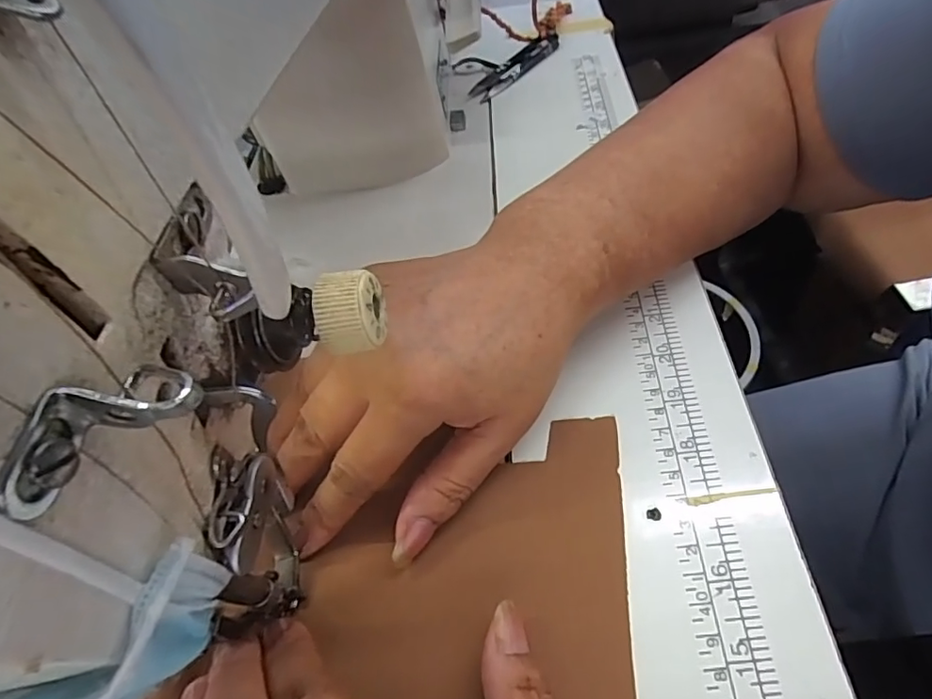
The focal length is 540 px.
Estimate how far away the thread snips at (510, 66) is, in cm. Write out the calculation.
Opposite edges: (473, 98), (557, 34)
Real span ~ 8.7 cm
Span in pixels = sqrt((557 - 473)**2 + (98 - 34)**2) = 106 px
Depth = focal length * real span / span in pixels = 540 * 8.7 / 106 = 44.3 cm
